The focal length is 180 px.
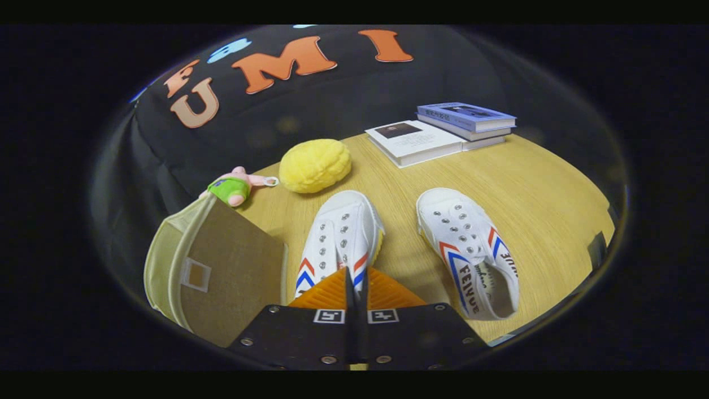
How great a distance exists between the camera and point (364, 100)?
0.639 meters

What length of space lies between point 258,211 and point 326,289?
0.376 metres

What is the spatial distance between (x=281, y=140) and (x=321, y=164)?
481mm

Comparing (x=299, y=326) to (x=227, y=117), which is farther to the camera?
(x=227, y=117)

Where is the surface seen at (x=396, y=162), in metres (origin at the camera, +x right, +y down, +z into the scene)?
(0.094, -0.095, 0.399)

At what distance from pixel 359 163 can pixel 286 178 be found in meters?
0.186

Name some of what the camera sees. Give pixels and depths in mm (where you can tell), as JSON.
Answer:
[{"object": "storage box", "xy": [217, 271], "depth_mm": 131}, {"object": "wooden table", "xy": [533, 192]}, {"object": "yellow sponge", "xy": [314, 165], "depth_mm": 329}]

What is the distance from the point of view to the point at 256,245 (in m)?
0.218

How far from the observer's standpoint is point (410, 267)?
0.681 feet

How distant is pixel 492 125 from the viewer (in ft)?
1.052

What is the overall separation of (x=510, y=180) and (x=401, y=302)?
0.336 meters

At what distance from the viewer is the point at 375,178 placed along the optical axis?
37.4 cm

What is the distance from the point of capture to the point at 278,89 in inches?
21.35

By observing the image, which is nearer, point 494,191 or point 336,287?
point 336,287

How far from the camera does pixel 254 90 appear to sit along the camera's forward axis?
0.511m

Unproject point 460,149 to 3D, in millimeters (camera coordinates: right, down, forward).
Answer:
(250, -138, 372)

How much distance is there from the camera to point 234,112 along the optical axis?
55.0 centimetres

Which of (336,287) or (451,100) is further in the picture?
(451,100)
